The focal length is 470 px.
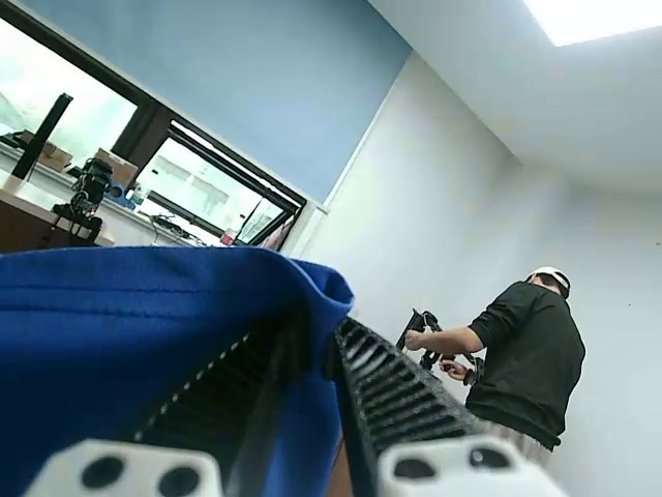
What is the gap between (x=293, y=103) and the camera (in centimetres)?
266.6

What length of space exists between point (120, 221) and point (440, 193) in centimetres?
207.3

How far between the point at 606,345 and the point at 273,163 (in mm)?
2195

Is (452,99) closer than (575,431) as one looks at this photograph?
No

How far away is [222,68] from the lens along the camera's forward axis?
8.074 feet

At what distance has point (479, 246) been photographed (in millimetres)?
3480

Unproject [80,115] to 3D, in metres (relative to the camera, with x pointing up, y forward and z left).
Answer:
(0.661, 2.321, 1.288)

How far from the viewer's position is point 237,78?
8.213 ft

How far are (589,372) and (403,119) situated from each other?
1890 millimetres

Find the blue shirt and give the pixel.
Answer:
(124, 321)

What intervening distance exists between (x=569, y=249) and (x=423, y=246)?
952 millimetres

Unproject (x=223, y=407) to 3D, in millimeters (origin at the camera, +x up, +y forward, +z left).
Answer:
(-31, 92, 23)

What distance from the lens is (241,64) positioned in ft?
8.188

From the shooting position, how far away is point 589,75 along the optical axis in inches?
92.38

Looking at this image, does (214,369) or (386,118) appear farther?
(386,118)

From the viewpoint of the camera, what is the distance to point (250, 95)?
2.551 meters

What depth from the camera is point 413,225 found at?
3287 millimetres

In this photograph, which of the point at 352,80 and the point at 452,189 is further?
the point at 452,189
